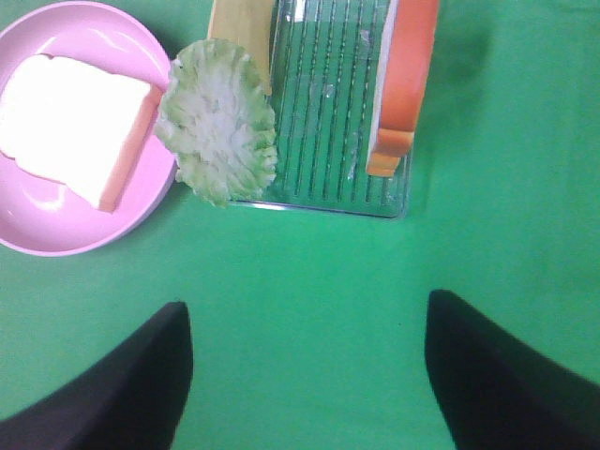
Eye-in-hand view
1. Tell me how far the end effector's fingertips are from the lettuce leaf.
I estimate 20.9 centimetres.
